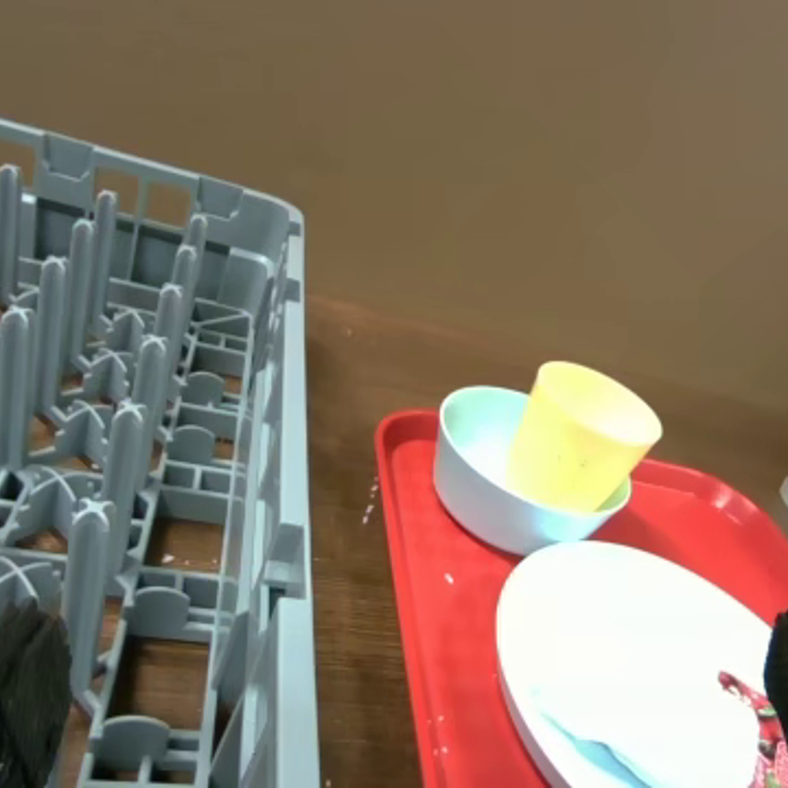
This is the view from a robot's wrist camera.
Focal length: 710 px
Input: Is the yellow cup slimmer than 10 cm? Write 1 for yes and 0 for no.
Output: 1
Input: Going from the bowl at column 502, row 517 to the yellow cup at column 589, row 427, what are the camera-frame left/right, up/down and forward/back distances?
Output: 4.4 cm right, 4.8 cm up, 1.1 cm back
